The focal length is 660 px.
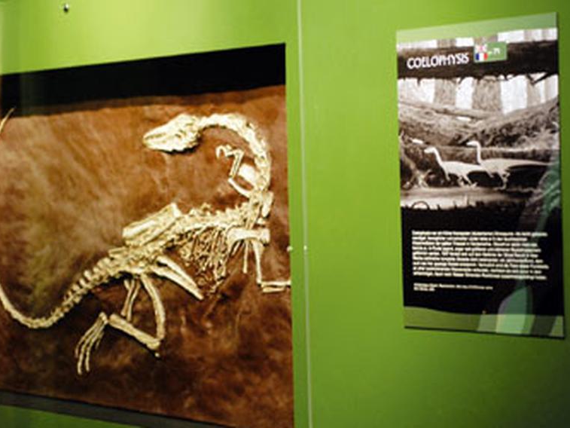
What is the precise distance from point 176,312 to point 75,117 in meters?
1.08

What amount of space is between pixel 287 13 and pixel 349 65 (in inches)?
13.6

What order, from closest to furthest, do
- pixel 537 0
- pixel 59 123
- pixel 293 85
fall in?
pixel 537 0
pixel 293 85
pixel 59 123

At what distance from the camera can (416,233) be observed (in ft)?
8.16

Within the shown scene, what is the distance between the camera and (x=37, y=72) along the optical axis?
10.8 ft

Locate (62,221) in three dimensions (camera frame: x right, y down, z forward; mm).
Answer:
(-1107, 35, 3332)

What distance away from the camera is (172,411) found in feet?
10.0

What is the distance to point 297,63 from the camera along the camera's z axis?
8.73 ft

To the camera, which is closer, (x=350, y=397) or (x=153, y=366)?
(x=350, y=397)

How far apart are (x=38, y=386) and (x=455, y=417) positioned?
2.13 m

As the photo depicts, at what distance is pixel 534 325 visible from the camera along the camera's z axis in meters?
2.31

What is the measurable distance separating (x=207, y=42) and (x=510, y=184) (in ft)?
4.51

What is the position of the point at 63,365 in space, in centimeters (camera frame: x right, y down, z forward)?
(-110, 76, 335)

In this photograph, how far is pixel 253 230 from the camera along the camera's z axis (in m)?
2.87

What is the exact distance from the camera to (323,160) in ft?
8.66

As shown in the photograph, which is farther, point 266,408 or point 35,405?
point 35,405

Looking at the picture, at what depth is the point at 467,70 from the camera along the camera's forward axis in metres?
2.38

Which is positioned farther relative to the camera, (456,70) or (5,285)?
(5,285)

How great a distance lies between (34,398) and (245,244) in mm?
1466

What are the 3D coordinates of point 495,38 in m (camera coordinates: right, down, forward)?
(0.75, -0.62, 2.33)

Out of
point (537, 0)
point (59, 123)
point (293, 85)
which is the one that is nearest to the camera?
point (537, 0)

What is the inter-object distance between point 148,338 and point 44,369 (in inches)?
27.0

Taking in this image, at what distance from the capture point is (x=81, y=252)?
130 inches
